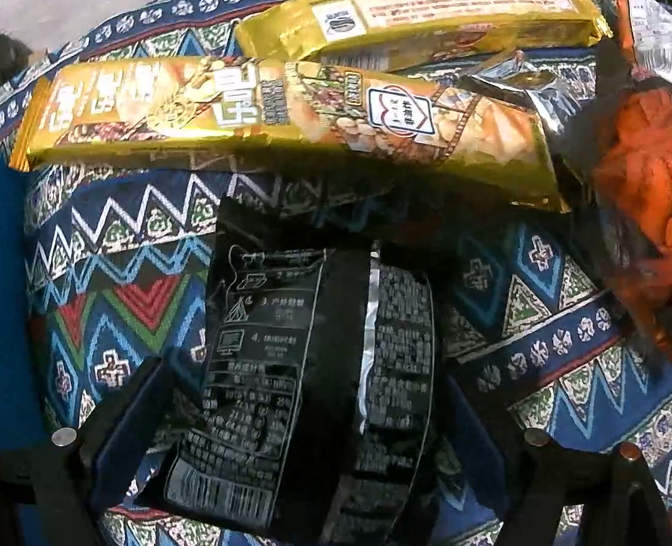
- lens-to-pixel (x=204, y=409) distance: 8.9 cm.
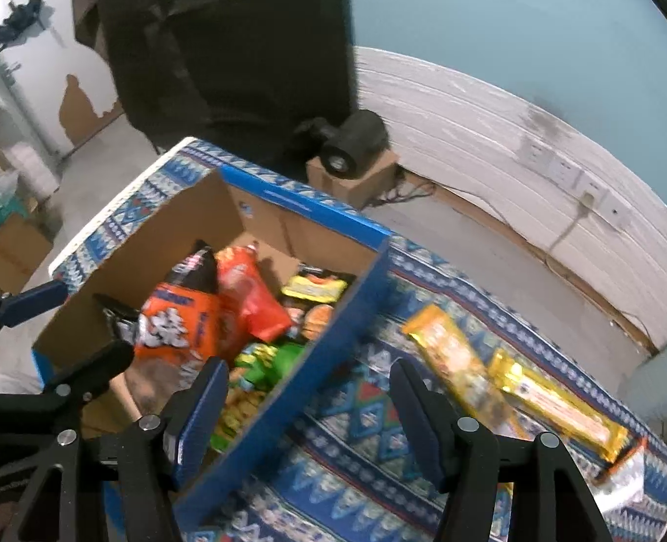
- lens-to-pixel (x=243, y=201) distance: 34.8 cm.
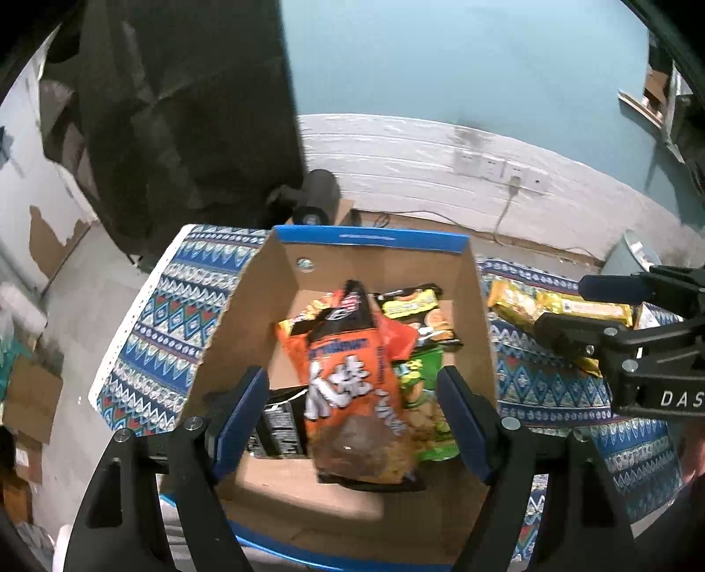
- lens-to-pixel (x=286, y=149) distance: 72.4 cm.
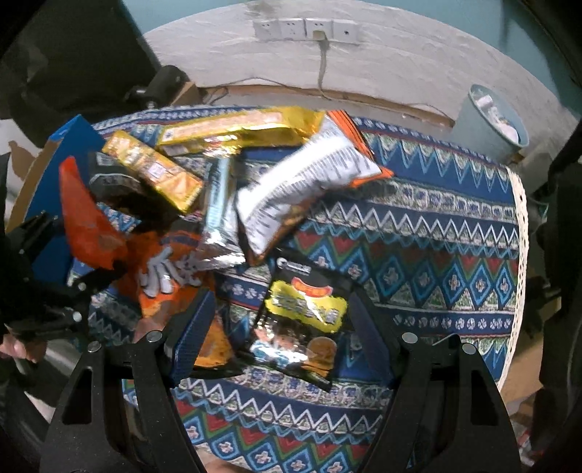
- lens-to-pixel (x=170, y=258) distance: 16.8 cm.
